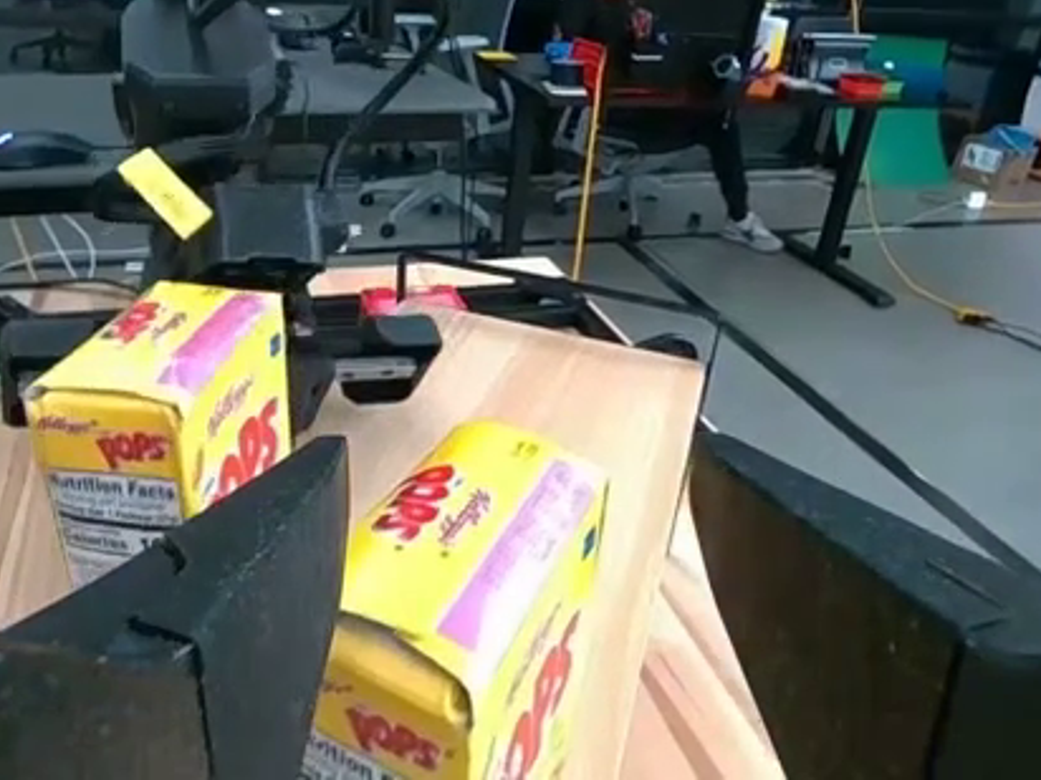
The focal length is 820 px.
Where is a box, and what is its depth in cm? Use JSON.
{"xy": [160, 412], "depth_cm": 17.2}
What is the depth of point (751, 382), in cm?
267.8
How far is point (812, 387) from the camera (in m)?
2.65
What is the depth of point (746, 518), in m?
0.09
